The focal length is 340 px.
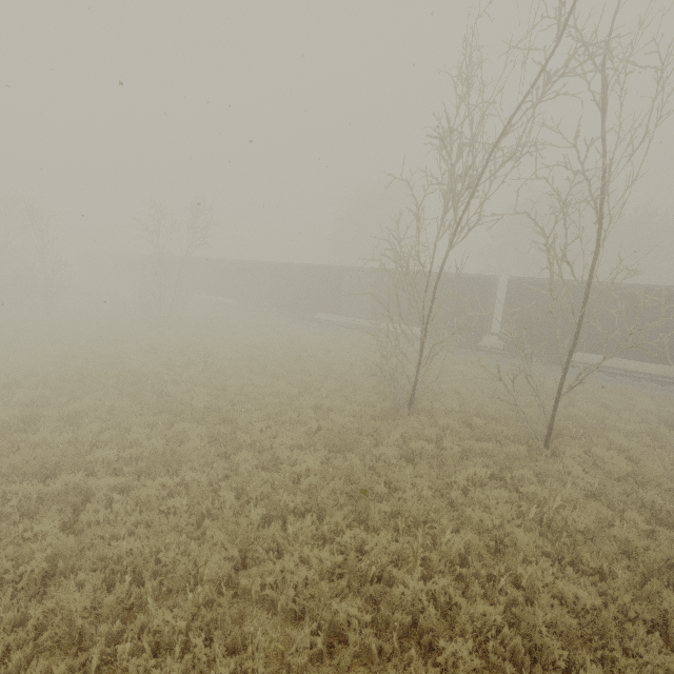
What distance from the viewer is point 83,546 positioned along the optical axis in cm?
541

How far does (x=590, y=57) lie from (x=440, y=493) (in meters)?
10.3

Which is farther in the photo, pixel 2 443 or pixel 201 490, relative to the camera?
pixel 2 443

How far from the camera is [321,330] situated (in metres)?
26.1

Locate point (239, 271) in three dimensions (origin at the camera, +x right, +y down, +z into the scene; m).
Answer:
(-9.38, -6.34, 32.44)

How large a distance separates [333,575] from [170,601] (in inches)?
99.4

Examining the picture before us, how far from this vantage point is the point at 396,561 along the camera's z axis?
5844mm

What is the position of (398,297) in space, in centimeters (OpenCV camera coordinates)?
(202, -129, 1103)

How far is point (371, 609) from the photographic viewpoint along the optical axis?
5059 millimetres

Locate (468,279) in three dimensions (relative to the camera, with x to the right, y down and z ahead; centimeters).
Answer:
(830, -364, 2134)

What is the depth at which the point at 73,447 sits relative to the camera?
27.6ft

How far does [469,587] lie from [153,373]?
1414 cm

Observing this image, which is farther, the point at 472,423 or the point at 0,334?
the point at 0,334

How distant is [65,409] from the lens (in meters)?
9.82

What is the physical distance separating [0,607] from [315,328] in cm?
2293

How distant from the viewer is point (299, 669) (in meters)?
4.28

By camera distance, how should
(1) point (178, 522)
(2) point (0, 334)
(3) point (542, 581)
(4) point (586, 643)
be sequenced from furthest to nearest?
(2) point (0, 334) → (1) point (178, 522) → (3) point (542, 581) → (4) point (586, 643)

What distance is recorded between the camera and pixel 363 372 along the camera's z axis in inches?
642

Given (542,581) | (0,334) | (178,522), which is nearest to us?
(542,581)

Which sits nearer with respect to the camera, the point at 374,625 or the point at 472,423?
the point at 374,625

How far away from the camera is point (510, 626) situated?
5.14m

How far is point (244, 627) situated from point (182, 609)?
3.29ft
